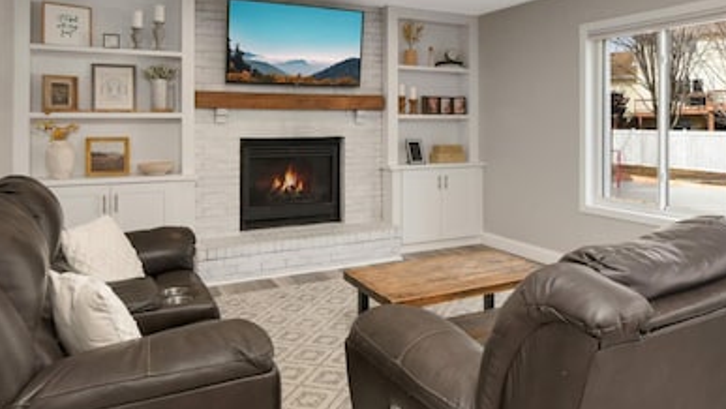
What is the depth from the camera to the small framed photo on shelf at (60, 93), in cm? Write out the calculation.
Edges: (59, 75), (59, 112)
Physical size across the view ≈ 29.1 cm
Size in the image = 112 − 75 = 37 px
Focal length ≈ 590 px
Depth = focal length × physical size ÷ size in the image = 590 × 29.1 ÷ 37 = 464.0 cm
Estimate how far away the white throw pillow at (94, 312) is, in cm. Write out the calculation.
Edges: (53, 323), (137, 323)
Physical size across the view ≈ 25.3 cm
Size in the image = 137 − 53 = 84 px
Depth = focal length × physical size ÷ size in the image = 590 × 25.3 ÷ 84 = 177.7 cm
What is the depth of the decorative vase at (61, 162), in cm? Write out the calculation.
Edges: (60, 139), (60, 179)
Physical size across the view ≈ 29.5 cm
Size in the image = 179 − 139 = 40 px
Depth = focal length × physical size ÷ size in the image = 590 × 29.5 ÷ 40 = 435.1 cm
